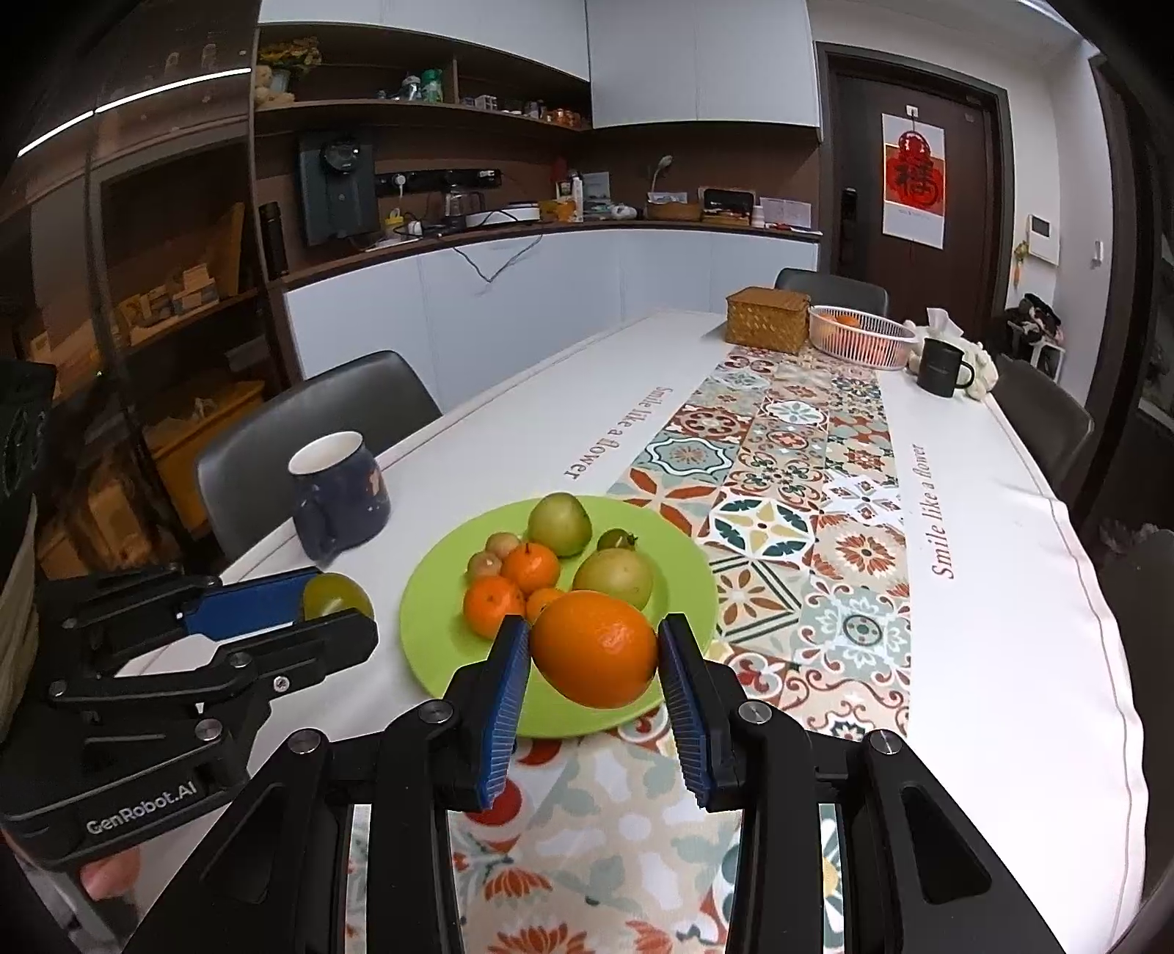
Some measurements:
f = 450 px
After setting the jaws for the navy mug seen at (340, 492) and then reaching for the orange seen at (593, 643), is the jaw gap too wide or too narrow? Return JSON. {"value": "too wide"}
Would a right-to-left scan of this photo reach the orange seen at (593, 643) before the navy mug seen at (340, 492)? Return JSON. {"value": "yes"}
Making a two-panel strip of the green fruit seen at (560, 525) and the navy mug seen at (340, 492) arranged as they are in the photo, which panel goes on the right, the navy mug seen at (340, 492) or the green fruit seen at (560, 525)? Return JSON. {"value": "the green fruit"}
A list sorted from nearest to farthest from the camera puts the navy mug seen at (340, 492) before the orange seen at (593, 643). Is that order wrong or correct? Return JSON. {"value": "wrong"}
